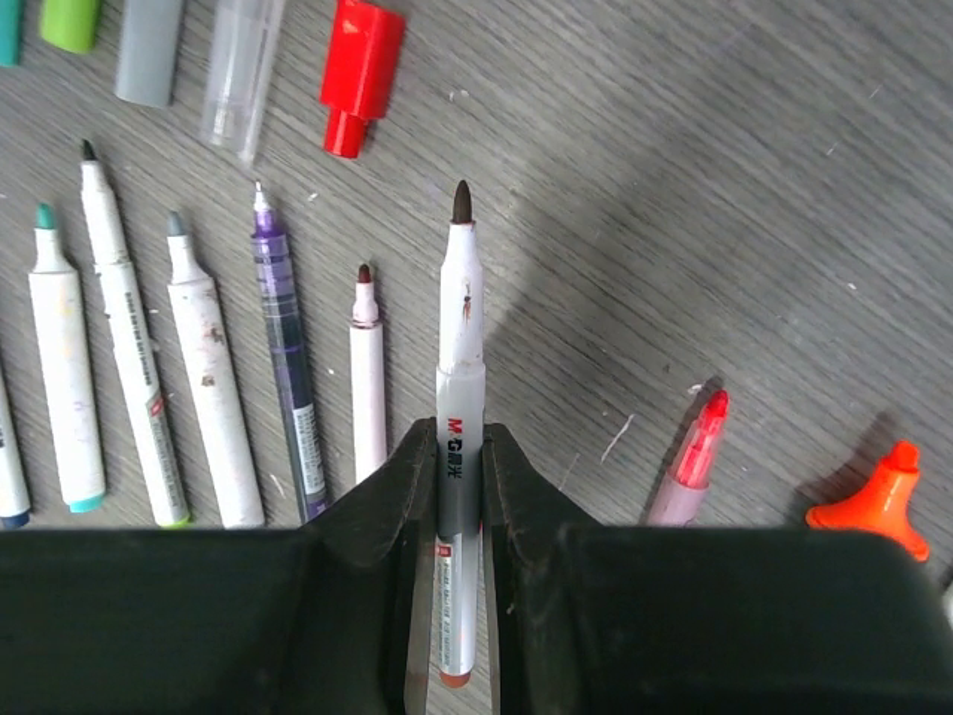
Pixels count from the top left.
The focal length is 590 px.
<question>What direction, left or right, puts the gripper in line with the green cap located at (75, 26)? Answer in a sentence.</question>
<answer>From the hand's current position, the green cap located at (75, 26) is to the left.</answer>
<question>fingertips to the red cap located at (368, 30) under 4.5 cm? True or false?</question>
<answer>false</answer>
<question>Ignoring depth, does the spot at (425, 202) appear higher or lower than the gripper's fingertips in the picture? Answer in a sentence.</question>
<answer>In the picture, the spot at (425, 202) appears higher than the gripper's fingertips.</answer>
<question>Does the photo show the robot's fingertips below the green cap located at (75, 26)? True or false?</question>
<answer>True.</answer>
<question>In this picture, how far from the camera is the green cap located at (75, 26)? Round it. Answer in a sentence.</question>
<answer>The green cap located at (75, 26) has a depth from the camera of 15 cm.</answer>
